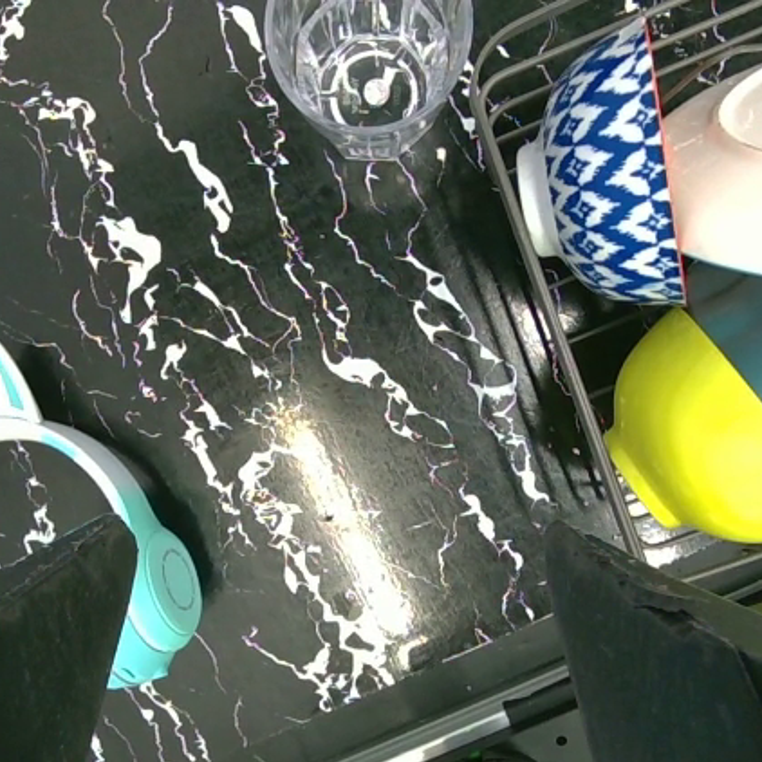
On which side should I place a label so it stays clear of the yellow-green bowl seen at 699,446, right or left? Left.
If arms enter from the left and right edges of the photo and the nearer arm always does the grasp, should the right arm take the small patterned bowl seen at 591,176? Yes.
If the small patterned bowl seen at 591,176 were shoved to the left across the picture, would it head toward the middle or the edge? The middle.
